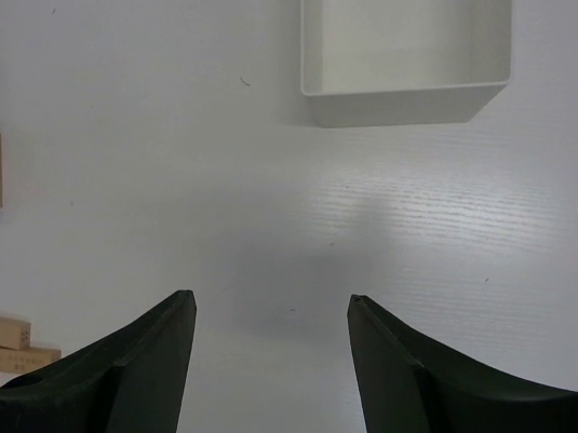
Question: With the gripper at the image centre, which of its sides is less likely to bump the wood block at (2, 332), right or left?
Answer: right

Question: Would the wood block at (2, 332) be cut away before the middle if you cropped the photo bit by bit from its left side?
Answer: yes

